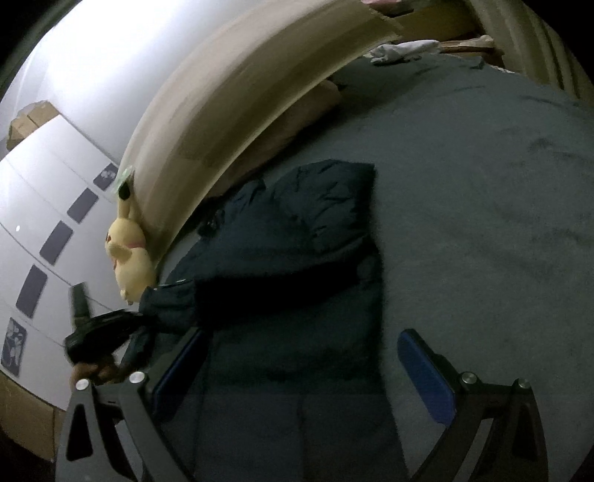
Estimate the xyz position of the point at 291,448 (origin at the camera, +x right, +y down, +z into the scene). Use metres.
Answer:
(-0.007, 0.156, 0.137)

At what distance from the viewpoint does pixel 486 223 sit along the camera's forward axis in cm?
15.2

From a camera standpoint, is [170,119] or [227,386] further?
[170,119]

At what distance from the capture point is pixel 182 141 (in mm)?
477

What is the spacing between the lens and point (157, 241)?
0.71 meters

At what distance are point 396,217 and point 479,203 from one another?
0.302 feet

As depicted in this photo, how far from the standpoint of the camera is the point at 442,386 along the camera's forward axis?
6.2 centimetres

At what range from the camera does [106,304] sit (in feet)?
3.50

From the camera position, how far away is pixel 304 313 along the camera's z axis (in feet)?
0.68

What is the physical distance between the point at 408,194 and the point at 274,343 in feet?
0.70

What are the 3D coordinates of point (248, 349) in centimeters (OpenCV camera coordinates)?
(-5.5, 9.8, 22.5)

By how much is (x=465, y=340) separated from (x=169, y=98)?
2.754ft

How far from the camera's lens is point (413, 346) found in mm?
93

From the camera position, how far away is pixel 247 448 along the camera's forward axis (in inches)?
6.11

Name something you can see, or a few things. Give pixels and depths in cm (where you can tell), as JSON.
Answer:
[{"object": "dark navy puffer jacket", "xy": [297, 259], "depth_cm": 21.2}, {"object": "yellow plush toy", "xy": [130, 255], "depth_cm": 56.9}, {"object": "grey bed", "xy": [482, 185], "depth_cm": 16.9}, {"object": "white cloth", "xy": [401, 50]}, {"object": "beige headboard", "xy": [241, 92], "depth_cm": 40.3}]

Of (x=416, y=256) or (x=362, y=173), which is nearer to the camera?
(x=416, y=256)

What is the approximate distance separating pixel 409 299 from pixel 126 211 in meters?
0.83
